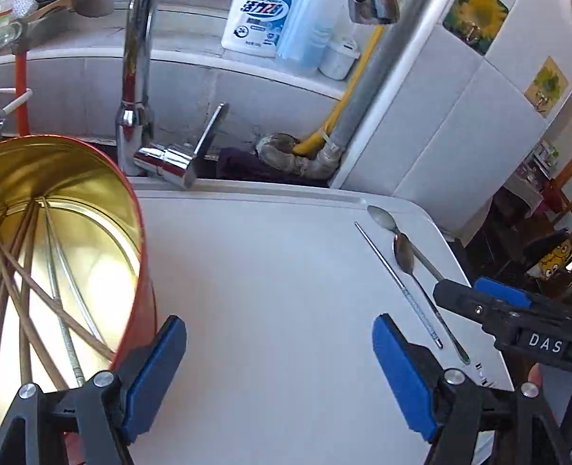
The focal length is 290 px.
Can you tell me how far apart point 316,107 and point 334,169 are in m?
0.096

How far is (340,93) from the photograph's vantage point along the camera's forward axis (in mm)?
373

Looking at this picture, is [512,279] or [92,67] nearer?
[92,67]

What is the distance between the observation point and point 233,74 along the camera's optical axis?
340 mm

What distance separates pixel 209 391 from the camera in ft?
0.590

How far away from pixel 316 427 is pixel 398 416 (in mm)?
80

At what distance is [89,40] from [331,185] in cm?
45.8

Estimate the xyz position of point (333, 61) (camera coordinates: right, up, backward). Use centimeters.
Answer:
(7.1, 25.3, -37.3)

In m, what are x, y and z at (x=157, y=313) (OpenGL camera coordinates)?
(-0.101, -0.063, -0.206)

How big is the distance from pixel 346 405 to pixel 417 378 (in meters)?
0.160

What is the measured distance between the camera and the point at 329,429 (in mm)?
184

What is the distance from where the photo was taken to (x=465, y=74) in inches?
10.82

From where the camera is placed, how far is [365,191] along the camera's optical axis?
17.02 inches

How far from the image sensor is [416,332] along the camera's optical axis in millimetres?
271

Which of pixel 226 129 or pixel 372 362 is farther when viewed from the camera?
pixel 226 129

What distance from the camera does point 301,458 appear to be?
0.535 feet

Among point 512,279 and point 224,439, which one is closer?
point 224,439

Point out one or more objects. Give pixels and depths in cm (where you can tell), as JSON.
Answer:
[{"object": "white board", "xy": [281, 266], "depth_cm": 27.7}, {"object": "round red tin", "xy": [129, 200]}, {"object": "grey pipe", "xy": [357, 96], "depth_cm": 33.3}]
